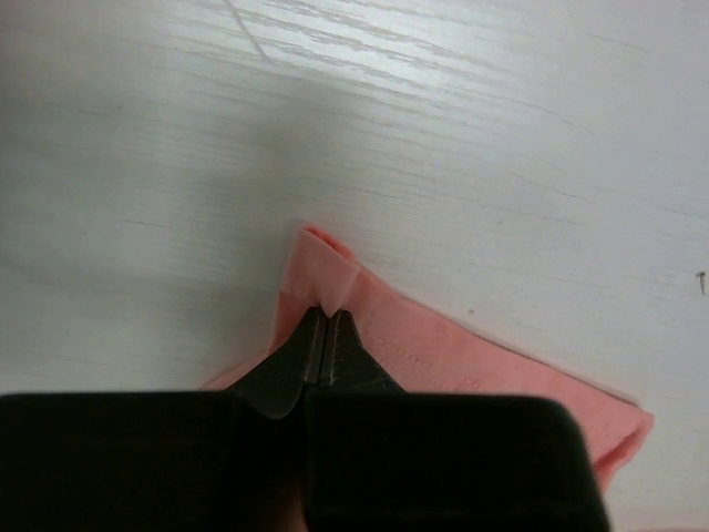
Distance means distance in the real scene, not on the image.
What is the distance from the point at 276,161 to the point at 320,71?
0.028 meters

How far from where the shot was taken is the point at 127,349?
15.0 centimetres

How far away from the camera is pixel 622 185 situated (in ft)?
0.470

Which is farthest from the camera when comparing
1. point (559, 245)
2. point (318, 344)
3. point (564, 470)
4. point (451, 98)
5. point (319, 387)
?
point (559, 245)

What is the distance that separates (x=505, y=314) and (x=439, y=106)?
7.7cm

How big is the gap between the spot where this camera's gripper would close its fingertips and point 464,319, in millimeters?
49

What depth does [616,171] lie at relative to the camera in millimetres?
141

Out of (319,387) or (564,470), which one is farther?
(319,387)

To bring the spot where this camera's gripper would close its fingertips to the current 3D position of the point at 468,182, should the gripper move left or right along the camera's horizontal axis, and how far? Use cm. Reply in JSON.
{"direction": "right", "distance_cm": 4.4}

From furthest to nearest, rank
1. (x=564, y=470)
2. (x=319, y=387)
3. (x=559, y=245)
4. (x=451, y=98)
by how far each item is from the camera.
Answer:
(x=559, y=245) > (x=451, y=98) > (x=319, y=387) > (x=564, y=470)

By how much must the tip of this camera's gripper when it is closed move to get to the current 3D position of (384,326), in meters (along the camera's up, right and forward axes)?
(-0.003, 0.019, 0.007)

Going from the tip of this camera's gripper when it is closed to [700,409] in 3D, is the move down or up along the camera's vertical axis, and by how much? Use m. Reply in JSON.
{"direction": "down", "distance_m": 0.042}

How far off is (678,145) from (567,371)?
8.8cm

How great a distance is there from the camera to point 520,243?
14.8cm

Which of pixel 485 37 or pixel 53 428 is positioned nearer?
pixel 53 428

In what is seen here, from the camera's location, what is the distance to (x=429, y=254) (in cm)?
14.7

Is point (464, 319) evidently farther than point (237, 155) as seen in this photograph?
Yes

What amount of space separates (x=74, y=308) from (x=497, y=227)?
0.143 m

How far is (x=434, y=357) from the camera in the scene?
163 millimetres

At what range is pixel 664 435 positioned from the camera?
0.186 m

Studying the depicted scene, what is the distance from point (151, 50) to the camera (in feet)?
0.383

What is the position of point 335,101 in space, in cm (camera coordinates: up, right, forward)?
(4.9, -0.3, 12.6)

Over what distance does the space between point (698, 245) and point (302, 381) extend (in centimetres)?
15.4

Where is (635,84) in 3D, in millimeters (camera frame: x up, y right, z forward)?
(57, 89, 132)

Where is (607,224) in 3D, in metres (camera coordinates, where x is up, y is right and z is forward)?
(0.016, 0.090, 0.148)

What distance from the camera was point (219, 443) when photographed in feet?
0.120

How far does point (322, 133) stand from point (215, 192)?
0.123 ft
